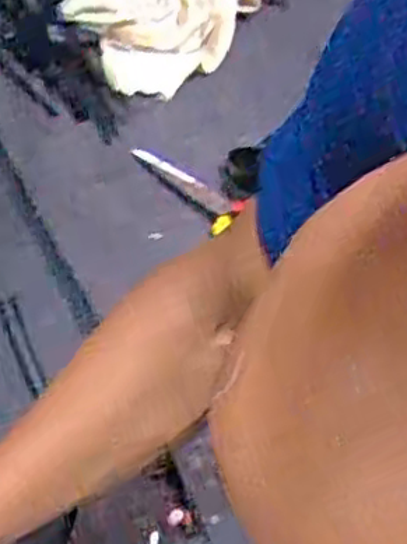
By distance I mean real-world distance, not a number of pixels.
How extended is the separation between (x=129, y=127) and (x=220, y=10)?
0.724 ft

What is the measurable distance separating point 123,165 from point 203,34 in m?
0.234

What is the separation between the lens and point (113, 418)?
470 millimetres

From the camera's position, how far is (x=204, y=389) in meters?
0.468

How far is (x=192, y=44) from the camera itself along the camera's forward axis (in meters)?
1.009

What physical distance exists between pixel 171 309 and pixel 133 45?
0.599 meters

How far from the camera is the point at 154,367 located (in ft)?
1.525

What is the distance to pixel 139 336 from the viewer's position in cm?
46.4

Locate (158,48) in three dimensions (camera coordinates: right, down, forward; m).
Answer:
(-0.053, -0.265, 0.992)

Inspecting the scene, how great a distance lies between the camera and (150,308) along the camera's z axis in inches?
18.30

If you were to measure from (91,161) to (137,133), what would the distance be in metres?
0.064

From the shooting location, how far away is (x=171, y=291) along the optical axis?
0.465 metres

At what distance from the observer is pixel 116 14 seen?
38.83 inches

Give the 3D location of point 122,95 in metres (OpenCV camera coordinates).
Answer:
(-0.092, -0.200, 0.948)

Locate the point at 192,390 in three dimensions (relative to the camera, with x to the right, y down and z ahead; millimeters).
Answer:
(-7, 64, 467)

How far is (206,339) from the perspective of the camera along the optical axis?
1.519ft

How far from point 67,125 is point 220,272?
1.585ft

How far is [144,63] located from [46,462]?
61.2 centimetres
